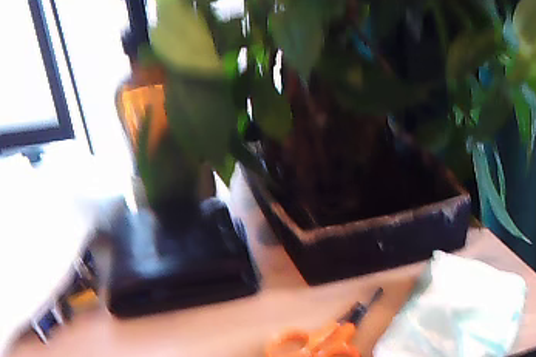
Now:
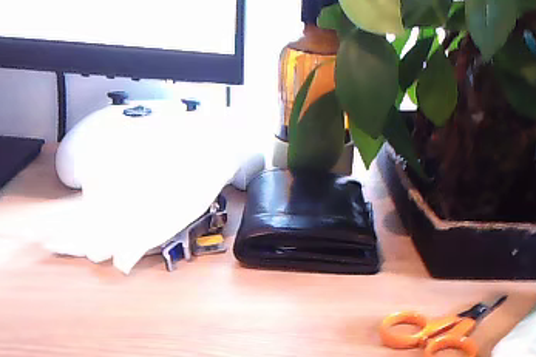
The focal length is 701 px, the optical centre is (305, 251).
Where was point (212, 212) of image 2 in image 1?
[77, 269]
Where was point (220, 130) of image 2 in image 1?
[67, 179]
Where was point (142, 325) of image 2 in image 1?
out of view
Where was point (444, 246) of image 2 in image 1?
[313, 256]
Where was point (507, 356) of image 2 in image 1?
[386, 355]
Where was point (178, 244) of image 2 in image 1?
[47, 312]
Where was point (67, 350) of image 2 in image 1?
out of view
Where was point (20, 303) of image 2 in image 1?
out of view
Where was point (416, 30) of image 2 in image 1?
[243, 49]
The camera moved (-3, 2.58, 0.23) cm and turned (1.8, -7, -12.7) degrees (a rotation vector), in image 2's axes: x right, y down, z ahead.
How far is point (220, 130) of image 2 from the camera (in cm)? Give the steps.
Match in image 1: (67, 179)
Lens distortion: small
Without the rotation = (67, 179) rotated by (-1.8, 7, 12.7) degrees = (177, 163)
Parallax in x = 177 − 220 = -43 px
Pixels from centre = 177 − 305 = -128 px
Depth = (focal length × move right − pixels from centre × move ahead) / parallax = (701 × (-3) − (-128) × 0.23) / (-43) = (-2103 − (-29.44)) / (-43) = -2073.56 / (-43) = 48.2 cm
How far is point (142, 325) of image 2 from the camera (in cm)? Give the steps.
Match in image 1: out of view, so can't triangulate
Estimated depth ≈ 38.9 cm
